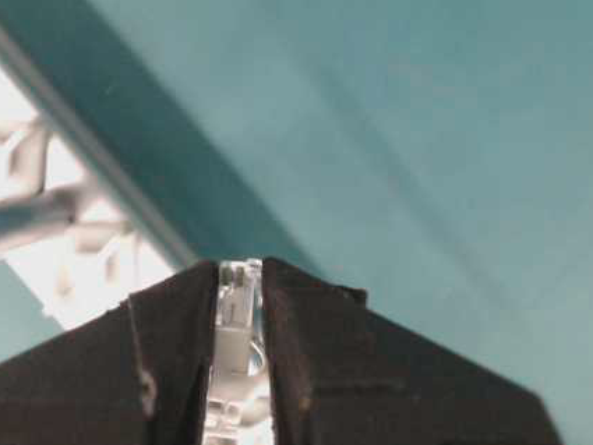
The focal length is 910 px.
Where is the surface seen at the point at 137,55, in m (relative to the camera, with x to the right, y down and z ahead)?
(-0.040, -0.042, 0.228)

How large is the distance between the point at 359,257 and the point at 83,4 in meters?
0.094

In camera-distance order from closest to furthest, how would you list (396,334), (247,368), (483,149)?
(396,334) < (247,368) < (483,149)

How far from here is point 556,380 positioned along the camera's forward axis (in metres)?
0.227

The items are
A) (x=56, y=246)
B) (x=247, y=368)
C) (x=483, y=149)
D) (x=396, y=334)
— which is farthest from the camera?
(x=483, y=149)

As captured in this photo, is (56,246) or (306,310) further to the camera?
(56,246)

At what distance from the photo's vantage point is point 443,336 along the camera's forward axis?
0.228 meters

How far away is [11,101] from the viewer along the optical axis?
0.200 m

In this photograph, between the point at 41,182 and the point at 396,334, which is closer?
the point at 396,334

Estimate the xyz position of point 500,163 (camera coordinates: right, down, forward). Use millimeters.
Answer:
(49, -14, 224)

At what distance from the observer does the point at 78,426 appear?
0.077 meters

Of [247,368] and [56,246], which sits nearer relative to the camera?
[247,368]

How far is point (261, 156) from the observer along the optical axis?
228mm

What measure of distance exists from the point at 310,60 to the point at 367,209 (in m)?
0.039

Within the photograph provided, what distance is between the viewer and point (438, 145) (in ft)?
0.738

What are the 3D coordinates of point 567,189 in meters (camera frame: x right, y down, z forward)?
(0.065, -0.008, 0.224)

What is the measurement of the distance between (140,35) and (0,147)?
0.051 metres

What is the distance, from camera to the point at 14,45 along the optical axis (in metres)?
0.227

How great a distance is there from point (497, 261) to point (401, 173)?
0.032 meters

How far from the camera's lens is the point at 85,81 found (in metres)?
0.230

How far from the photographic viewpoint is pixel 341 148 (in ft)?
0.744

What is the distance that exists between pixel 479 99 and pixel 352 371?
0.145 meters
